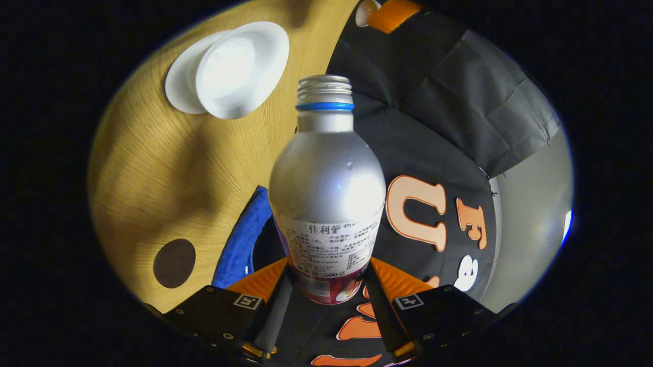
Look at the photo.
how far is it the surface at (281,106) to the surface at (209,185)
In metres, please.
Around 0.214 m

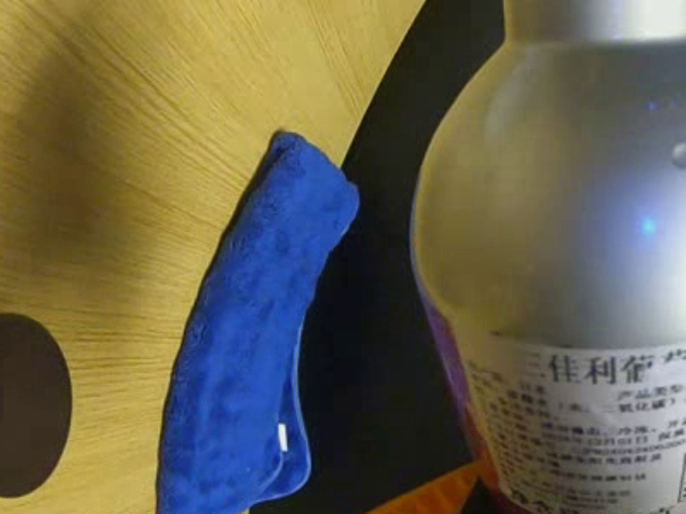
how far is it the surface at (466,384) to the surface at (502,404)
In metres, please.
Around 0.009 m

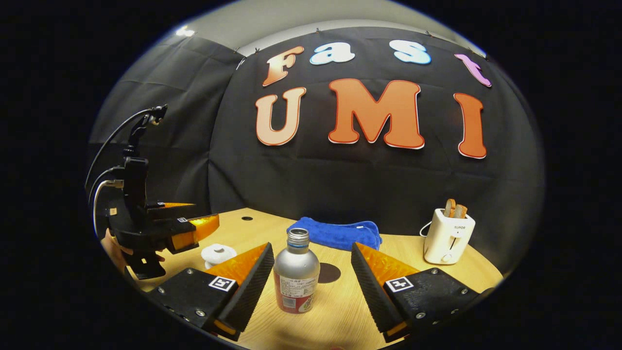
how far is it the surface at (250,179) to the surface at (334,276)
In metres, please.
Around 0.656 m

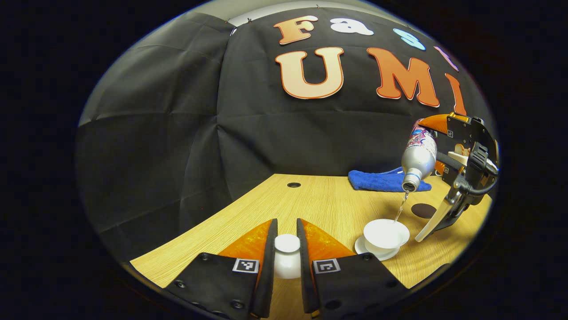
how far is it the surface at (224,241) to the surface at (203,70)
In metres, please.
Around 0.754 m

